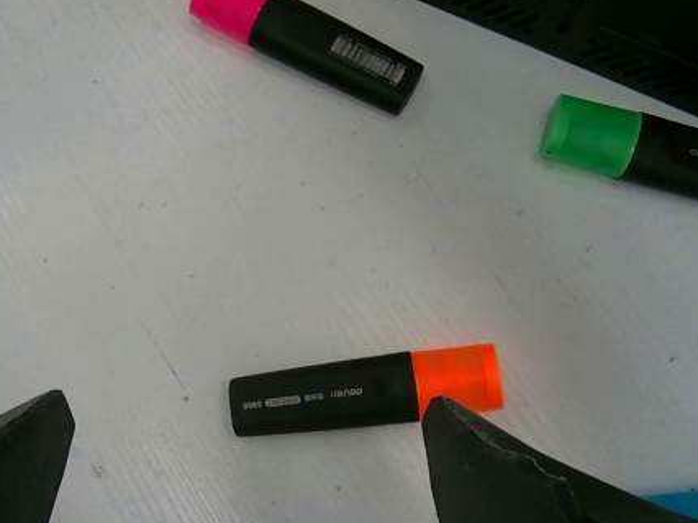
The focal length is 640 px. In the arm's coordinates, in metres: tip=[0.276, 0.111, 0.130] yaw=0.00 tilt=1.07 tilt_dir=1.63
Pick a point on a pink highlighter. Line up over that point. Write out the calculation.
Pink highlighter: pixel (236, 4)
Where the gripper would land: (283, 429)
Gap right in the image ≈ -0.020 m
Gap up in the image ≈ 0.180 m
Image right, in the arm's axes = (cos(yaw), sin(yaw)) = (cos(0.00), sin(0.00)) = (1.000, 0.000)
Image up, in the arm's axes = (-sin(yaw), cos(yaw)) = (0.000, 1.000)
Move = gap right × image right + gap up × image up = -0.020 × (1.000, 0.000) + 0.180 × (0.000, 1.000) = (-0.020, 0.180) m
Target = tip + move = (0.276, 0.111) + (-0.020, 0.180) = (0.256, 0.291) m
Distance to move = √((-0.020)² + 0.180²) = 0.181 m
Lined up to begin with (within 0.02 m)? 0.181 ≥ 0.02, so no
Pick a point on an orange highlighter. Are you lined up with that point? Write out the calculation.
Orange highlighter: pixel (382, 389)
Where the gripper would land: (283, 429)
Gap right in the image ≈ 0.038 m
Gap up in the image ≈ 0.015 m
Image right, in the arm's axes = (cos(yaw), sin(yaw)) = (cos(0.00), sin(0.00)) = (1.000, 0.000)
Image up, in the arm's axes = (-sin(yaw), cos(yaw)) = (0.000, 1.000)
Move = gap right × image right + gap up × image up = 0.038 × (1.000, 0.000) + 0.015 × (0.000, 1.000) = (0.038, 0.015) m
Target = tip + move = (0.276, 0.111) + (0.038, 0.015) = (0.314, 0.126) m
Distance to move = √(0.038² + 0.015²) = 0.041 m
Lined up (within 0.02 m)? 0.041 ≥ 0.02, so no
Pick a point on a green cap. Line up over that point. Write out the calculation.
Green cap: pixel (590, 135)
Where the gripper would land: (283, 429)
Gap right in the image ≈ 0.121 m
Gap up in the image ≈ 0.113 m
Image right, in the arm's axes = (cos(yaw), sin(yaw)) = (cos(0.00), sin(0.00)) = (1.000, 0.000)
Image up, in the arm's axes = (-sin(yaw), cos(yaw)) = (0.000, 1.000)
Move = gap right × image right + gap up × image up = 0.121 × (1.000, 0.000) + 0.113 × (0.000, 1.000) = (0.121, 0.113) m
Target = tip + move = (0.276, 0.111) + (0.121, 0.113) = (0.397, 0.224) m
Distance to move = √(0.121² + 0.113²) = 0.166 m
Lined up to begin with (within 0.02 m)? 0.166 ≥ 0.02, so no
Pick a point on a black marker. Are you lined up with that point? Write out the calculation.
Black marker: pixel (644, 150)
Where the gripper would land: (283, 429)
Gap right in the image ≈ 0.140 m
Gap up in the image ≈ 0.106 m
Image right, in the arm's axes = (cos(yaw), sin(yaw)) = (cos(0.00), sin(0.00)) = (1.000, 0.000)
Image up, in the arm's axes = (-sin(yaw), cos(yaw)) = (0.000, 1.000)
Move = gap right × image right + gap up × image up = 0.140 × (1.000, 0.000) + 0.106 × (0.000, 1.000) = (0.140, 0.106) m
Target = tip + move = (0.276, 0.111) + (0.140, 0.106) = (0.416, 0.217) m
Distance to move = √(0.140² + 0.106²) = 0.176 m
Lined up (within 0.02 m)? 0.176 ≥ 0.02, so no
